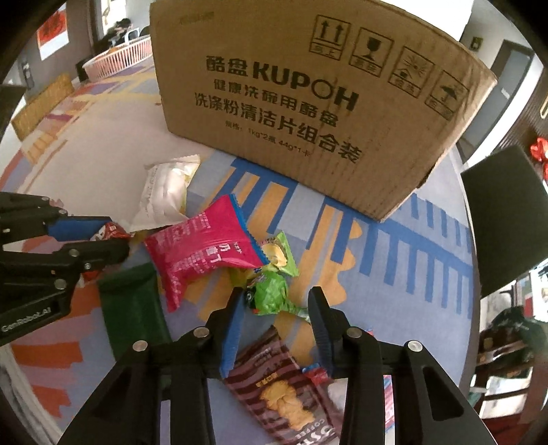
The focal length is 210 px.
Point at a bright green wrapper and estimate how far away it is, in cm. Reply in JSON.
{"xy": [267, 299], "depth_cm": 10.9}
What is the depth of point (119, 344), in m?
0.09
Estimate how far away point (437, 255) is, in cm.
16.1
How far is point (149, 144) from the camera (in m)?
0.18
